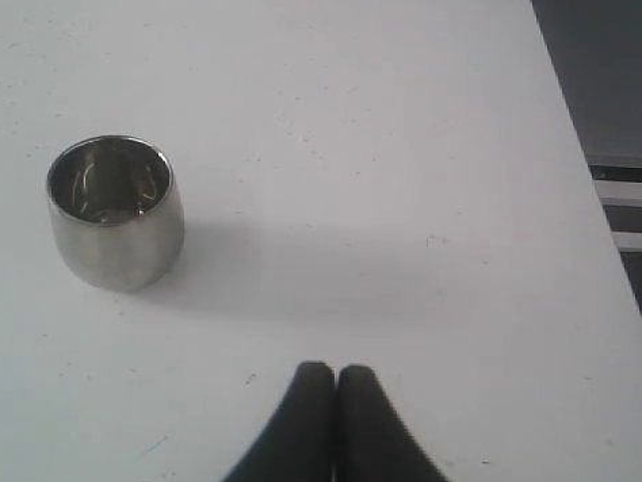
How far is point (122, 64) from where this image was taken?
0.547 m

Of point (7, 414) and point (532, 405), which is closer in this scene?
point (7, 414)

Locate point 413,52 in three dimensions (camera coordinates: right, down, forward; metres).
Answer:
(0.083, -0.168, 0.594)

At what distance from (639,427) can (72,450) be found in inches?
12.79

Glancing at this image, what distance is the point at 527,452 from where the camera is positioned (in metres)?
0.382

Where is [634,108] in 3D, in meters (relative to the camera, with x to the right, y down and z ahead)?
(0.574, -0.242, 1.217)

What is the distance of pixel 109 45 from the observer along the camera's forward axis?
55.8 centimetres

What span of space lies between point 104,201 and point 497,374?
0.869ft

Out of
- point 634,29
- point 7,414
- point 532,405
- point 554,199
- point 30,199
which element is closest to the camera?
point 7,414

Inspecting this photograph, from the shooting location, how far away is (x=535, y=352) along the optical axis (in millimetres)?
421

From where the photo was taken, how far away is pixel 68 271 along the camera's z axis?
0.427 meters

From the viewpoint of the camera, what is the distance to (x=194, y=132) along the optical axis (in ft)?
1.674

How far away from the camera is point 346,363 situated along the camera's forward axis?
40.5 cm

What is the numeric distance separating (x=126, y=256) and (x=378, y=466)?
31.8 centimetres

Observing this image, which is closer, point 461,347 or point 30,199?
point 461,347

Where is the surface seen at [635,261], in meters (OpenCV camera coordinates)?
(0.714, 0.048, 1.507)

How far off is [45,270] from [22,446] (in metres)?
0.113

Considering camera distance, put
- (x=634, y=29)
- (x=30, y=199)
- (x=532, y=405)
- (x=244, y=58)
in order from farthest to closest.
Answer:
(x=634, y=29), (x=244, y=58), (x=30, y=199), (x=532, y=405)

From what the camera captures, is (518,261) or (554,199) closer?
(518,261)

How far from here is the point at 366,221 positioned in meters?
0.473

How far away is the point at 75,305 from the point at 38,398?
6.1 centimetres

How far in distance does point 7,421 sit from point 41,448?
0.025 meters

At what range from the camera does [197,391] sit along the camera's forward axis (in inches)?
15.23
